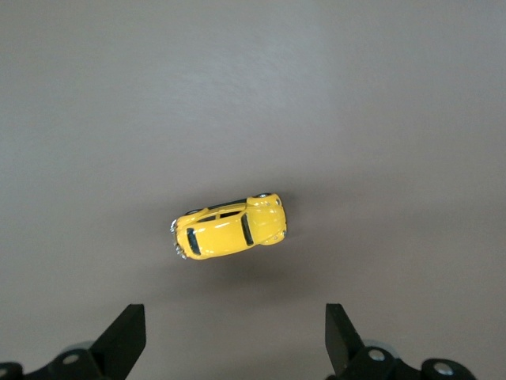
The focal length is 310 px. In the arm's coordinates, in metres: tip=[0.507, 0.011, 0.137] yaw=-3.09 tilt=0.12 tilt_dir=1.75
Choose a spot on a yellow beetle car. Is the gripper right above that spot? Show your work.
Yellow beetle car: at (231, 229)
Where the gripper would land: (241, 236)
Gap right in the image ≈ -0.010 m
Gap up in the image ≈ 0.007 m
Image right, in the arm's axes = (cos(yaw), sin(yaw)) = (cos(-3.09), sin(-3.09)) = (-0.999, -0.052)
Image up, in the arm's axes = (-sin(yaw), cos(yaw)) = (0.052, -0.999)
Move = gap right × image right + gap up × image up = -0.010 × (-0.999, -0.052) + 0.007 × (0.052, -0.999) = (0.010, -0.006) m
Goal = tip + move = (0.507, 0.011) + (0.010, -0.006) = (0.517, 0.005) m
Length of the move = √(0.010² + (-0.006)²) = 0.012 m
Lined up (within 0.02 m)? 0.012 < 0.02, so yes
